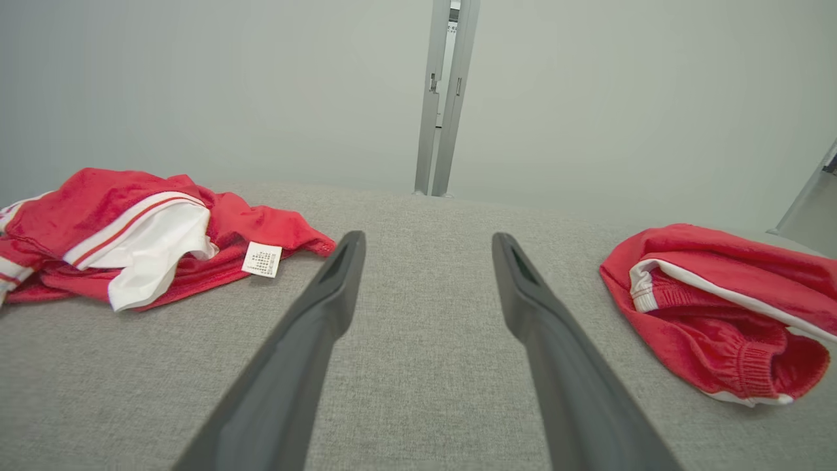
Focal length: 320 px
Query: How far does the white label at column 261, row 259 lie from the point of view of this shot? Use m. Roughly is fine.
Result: 0.27 metres or so.
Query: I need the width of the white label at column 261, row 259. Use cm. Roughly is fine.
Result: About 3 centimetres, judging by the image.
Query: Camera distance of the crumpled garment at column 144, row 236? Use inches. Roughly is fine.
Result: It's 10 inches away.
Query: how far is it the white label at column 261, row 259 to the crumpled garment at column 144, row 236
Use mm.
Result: About 105 millimetres apart.
